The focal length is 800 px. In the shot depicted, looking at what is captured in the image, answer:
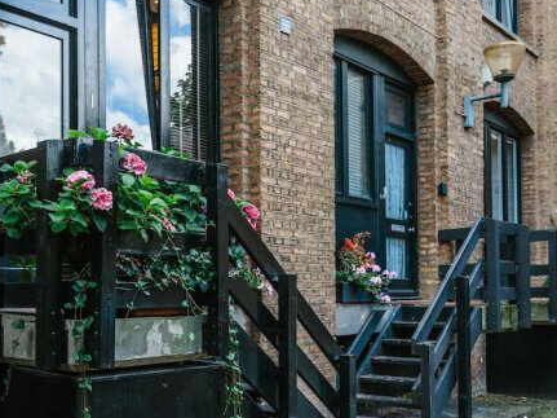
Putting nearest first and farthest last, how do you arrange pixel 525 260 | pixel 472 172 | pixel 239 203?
pixel 239 203, pixel 525 260, pixel 472 172

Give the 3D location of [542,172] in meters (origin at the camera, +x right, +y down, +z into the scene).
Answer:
(4.10, -0.56, 12.42)

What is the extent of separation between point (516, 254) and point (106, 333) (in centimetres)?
533

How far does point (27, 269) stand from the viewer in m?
4.48

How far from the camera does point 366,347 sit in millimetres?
8081

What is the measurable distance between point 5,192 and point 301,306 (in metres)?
2.19

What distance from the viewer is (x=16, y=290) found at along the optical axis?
4.44 m

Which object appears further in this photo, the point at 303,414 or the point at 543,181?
the point at 543,181

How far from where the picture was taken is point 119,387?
408cm

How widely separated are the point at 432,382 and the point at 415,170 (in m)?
3.62

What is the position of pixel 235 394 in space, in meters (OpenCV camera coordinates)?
(-0.25, 1.09, 4.72)

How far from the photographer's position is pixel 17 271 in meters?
4.89

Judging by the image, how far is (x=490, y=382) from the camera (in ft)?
33.7

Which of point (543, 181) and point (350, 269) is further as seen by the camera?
point (543, 181)

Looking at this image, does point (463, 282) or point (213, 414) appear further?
point (463, 282)

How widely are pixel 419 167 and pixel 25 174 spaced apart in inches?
251

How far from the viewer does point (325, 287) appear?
7.37 meters

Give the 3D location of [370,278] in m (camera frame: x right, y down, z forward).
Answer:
(0.95, 0.72, 8.25)

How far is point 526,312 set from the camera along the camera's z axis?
26.6 ft

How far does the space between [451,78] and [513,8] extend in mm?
3785

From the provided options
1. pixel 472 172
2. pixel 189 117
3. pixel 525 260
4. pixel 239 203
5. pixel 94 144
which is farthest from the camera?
pixel 472 172

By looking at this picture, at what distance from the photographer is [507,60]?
28.9ft

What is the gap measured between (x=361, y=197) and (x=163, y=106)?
9.85ft
